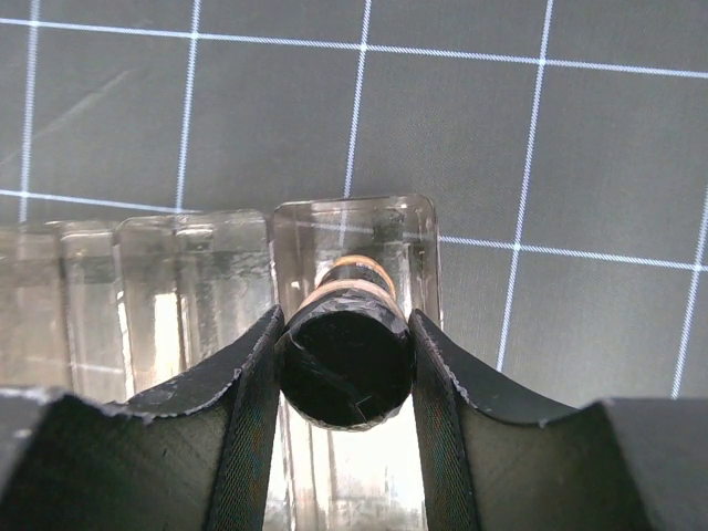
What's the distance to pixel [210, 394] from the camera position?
75 mm

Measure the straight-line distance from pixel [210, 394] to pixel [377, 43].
238 mm

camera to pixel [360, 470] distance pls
272 mm

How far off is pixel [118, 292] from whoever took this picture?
277 mm

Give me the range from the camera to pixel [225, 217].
268 mm

